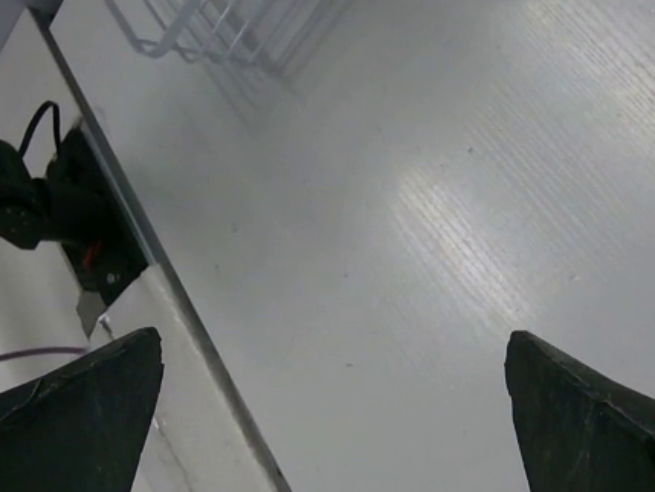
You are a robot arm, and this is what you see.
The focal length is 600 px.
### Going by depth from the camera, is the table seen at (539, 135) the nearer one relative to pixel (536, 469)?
no

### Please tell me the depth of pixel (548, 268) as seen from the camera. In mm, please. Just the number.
363

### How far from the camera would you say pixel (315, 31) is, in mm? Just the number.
485

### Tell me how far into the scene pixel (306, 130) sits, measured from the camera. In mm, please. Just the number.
485

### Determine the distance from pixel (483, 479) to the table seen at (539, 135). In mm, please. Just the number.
223

